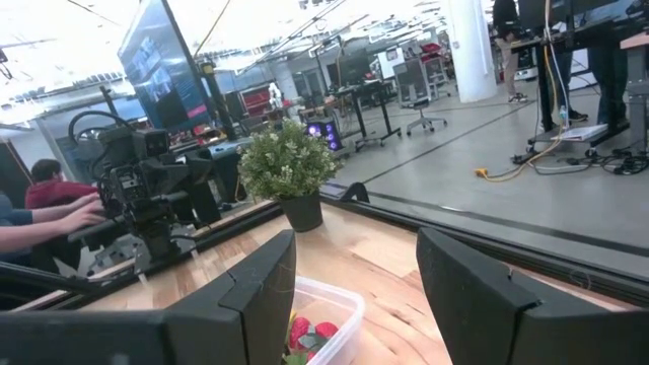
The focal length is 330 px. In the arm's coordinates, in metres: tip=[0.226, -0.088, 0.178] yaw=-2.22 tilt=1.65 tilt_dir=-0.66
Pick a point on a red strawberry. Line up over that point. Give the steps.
Red strawberry: pixel (300, 323)
Where the gripper would land: below the image
Error right in the image ≈ -0.082 m
Error up in the image ≈ 0.196 m
Image right, in the arm's axes = (cos(yaw), sin(yaw)) = (cos(-2.22), sin(-2.22)) = (-0.605, -0.797)
Image up, in the arm's axes = (-sin(yaw), cos(yaw)) = (0.797, -0.605)
Move = error right · image right + error up · image up = -0.082 · (-0.605, -0.797) + 0.196 · (0.797, -0.605) = (0.206, -0.053) m
Target = tip + move = (0.226, -0.088) + (0.206, -0.053) = (0.432, -0.141) m
Distance to move = √(0.206² + (-0.053)²) = 0.213 m
Lined up before moving (within 0.02 m)? 0.213 ≥ 0.02, so no
